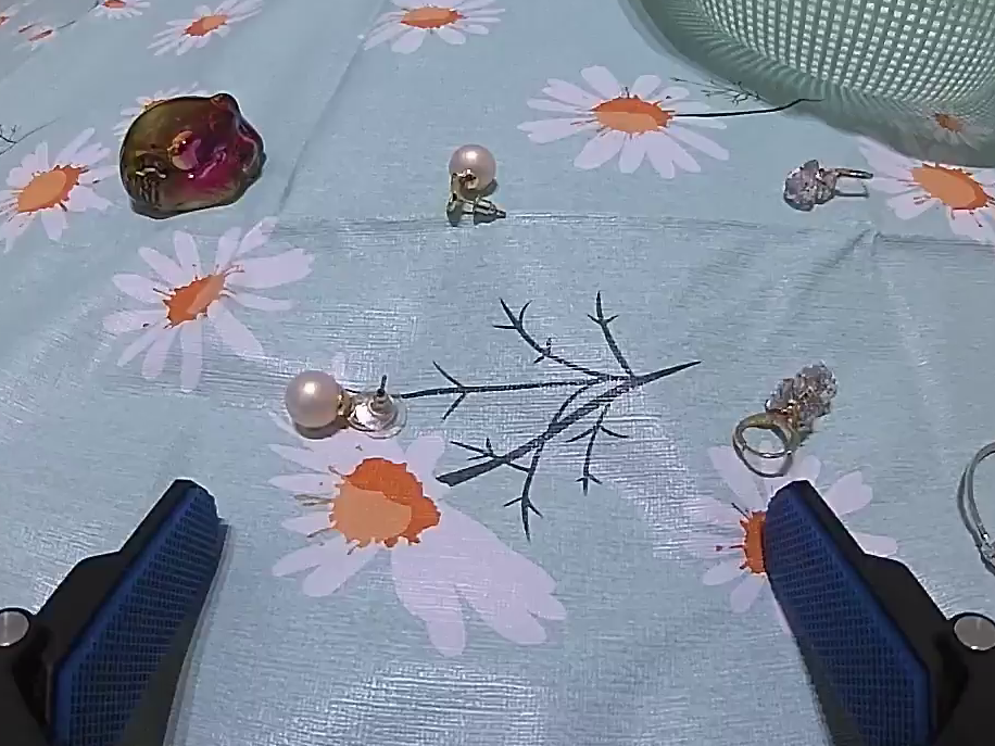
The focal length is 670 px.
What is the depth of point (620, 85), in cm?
20.7
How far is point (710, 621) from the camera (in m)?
0.10
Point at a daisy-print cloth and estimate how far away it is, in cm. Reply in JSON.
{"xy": [496, 690], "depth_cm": 9.2}
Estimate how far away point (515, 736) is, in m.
0.09
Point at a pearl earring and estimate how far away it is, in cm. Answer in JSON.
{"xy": [315, 401], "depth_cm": 13.0}
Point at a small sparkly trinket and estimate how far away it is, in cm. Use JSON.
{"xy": [189, 155], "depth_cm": 17.8}
